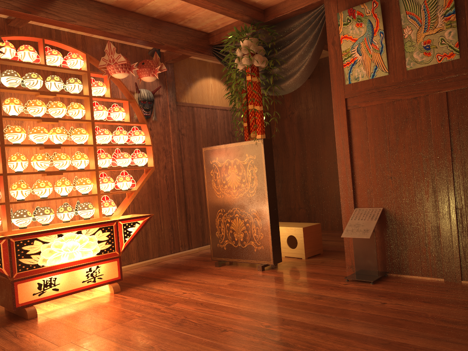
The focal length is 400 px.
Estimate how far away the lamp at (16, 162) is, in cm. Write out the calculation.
Edge pixels: (11, 155), (24, 169)
Real size ≈ 15.2 cm
Apparent size = √((24 − 11)² + (169 − 155)²) = 19 px
Distance from the camera = focal length × real size / apparent size = 400 × 15.2 / 19 = 320.0 cm
